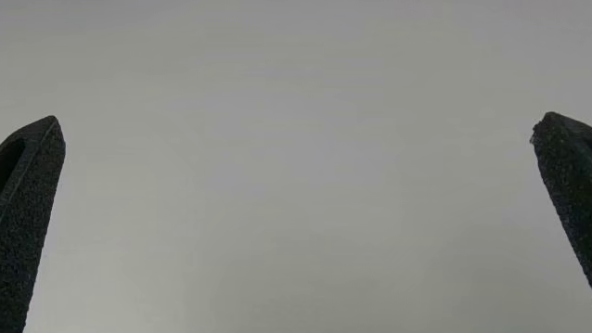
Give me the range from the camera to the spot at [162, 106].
Approx. 32.8 centimeters.
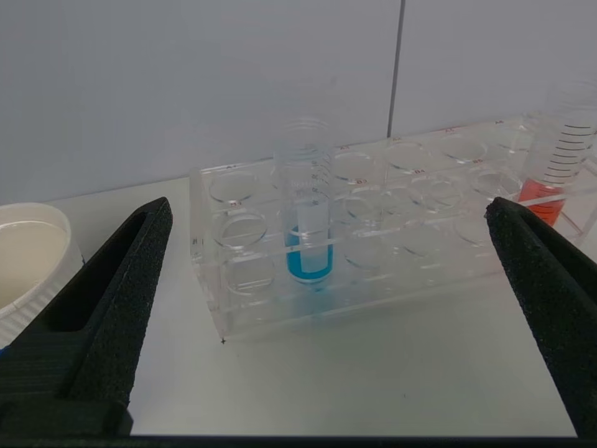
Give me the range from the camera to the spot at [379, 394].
Approx. 22.3 centimeters.
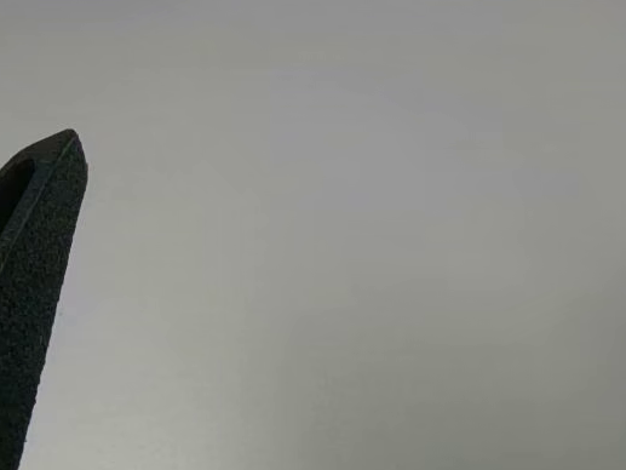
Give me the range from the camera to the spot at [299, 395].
Approx. 24.1 centimeters.
